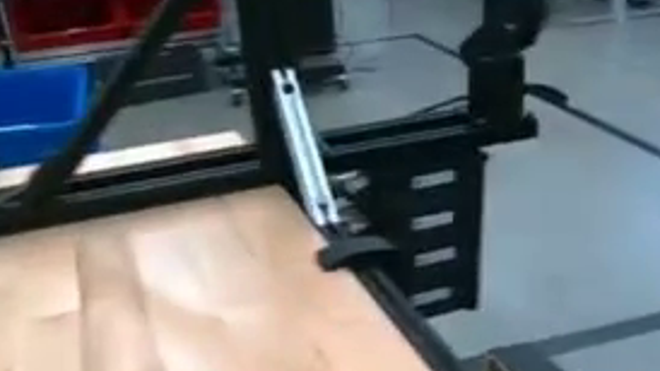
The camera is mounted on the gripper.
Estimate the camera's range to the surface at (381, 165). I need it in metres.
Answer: 0.772 metres
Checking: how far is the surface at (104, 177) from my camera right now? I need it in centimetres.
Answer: 73.3 centimetres
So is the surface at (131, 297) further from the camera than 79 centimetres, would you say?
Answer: no
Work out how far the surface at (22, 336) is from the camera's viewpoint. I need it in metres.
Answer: 0.522 metres
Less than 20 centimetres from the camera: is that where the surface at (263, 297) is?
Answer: no
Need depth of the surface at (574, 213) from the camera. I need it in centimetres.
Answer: 270.6 centimetres
